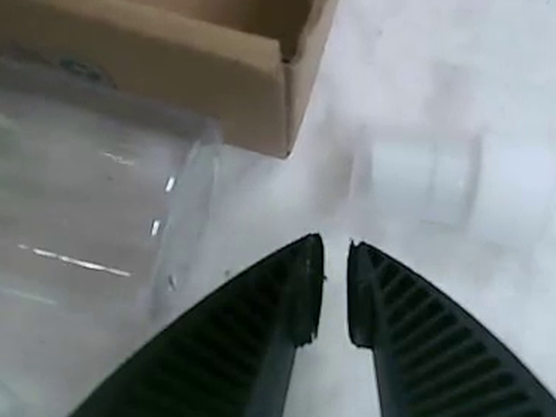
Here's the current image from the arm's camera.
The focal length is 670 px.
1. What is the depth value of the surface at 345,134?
Somewhere near 16 cm.
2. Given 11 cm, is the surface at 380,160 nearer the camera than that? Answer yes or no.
No.
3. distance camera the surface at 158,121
15 cm, roughly.
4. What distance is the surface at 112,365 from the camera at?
I'd say 15 cm.
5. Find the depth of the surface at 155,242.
16 cm, roughly.
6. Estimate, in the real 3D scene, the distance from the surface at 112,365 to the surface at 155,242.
It's about 3 cm.
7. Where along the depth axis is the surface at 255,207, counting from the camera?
16 cm or so.
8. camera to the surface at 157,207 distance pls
It's 16 cm away.
